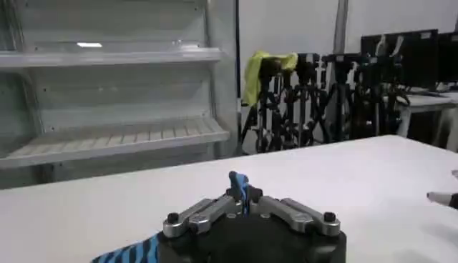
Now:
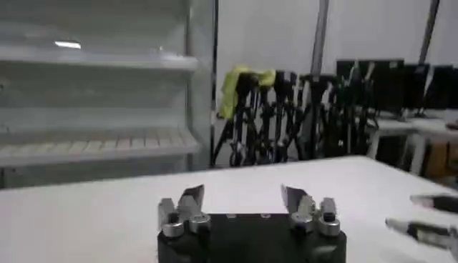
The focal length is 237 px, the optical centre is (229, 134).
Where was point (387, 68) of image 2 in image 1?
[418, 40]
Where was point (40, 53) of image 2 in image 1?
[77, 57]
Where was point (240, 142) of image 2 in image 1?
[265, 128]
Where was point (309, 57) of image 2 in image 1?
[331, 36]
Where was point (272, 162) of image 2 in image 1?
[298, 146]
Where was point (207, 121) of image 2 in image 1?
[234, 109]
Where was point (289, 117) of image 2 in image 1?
[313, 100]
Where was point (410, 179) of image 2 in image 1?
[447, 155]
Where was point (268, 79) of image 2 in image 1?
[290, 63]
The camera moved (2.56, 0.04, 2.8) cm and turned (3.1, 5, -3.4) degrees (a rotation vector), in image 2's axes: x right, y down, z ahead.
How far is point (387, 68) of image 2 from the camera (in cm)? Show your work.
Match in image 1: (418, 40)
Lens distortion: small
Without the rotation = (418, 40) rotated by (-3.1, -5, 3.4) degrees = (388, 70)
Disparity in y = 70 - 68 = 2 px, too small to triangulate
Depth by eye ≈ 160.5 cm
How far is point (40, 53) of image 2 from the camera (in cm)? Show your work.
Match in image 1: (77, 57)
Lens distortion: small
Without the rotation = (77, 57) rotated by (-3.1, -5, 3.4) degrees = (54, 57)
Disparity in x = 54 - 40 = 14 px
Pixels from centre = 54 - 229 = -175 px
Depth = (focal length × move right - pixels from centre × move ahead) / disparity = (237 × 2.56 - (-175) × 2.8) / 14 = (606.72 - (-490)) / 14 = 1096.72 / 14 = 78.3 cm
